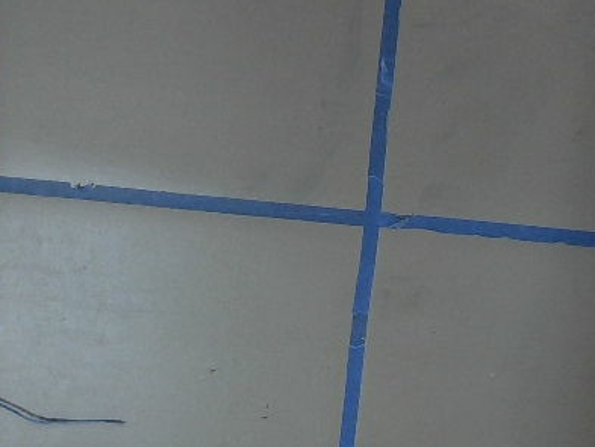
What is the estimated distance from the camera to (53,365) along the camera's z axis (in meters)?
0.47

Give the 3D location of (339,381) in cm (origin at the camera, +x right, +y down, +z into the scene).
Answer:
(2.8, 10.5, 46.1)

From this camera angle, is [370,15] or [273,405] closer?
[370,15]

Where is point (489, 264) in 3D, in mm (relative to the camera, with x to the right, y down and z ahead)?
(124, 26, 450)

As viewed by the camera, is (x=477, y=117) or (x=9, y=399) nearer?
(x=477, y=117)

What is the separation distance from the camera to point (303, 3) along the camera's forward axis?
43.6 cm

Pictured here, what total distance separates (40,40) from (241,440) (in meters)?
0.28

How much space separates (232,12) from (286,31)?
0.03 m

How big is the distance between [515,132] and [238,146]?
0.17 meters

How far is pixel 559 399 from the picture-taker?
0.46 m

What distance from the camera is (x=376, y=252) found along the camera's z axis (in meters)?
0.45

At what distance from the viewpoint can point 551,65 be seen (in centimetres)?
43.6

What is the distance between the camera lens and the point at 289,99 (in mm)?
442

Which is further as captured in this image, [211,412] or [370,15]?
[211,412]

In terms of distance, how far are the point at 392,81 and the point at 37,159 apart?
0.743 feet

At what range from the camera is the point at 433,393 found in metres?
0.46

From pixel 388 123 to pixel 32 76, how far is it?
0.22 meters

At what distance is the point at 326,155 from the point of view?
0.45 metres

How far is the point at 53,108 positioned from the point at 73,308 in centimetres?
12.6

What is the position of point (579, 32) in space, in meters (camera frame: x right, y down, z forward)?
(0.173, -0.117, 0.433)

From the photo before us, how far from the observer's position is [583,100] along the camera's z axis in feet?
1.44
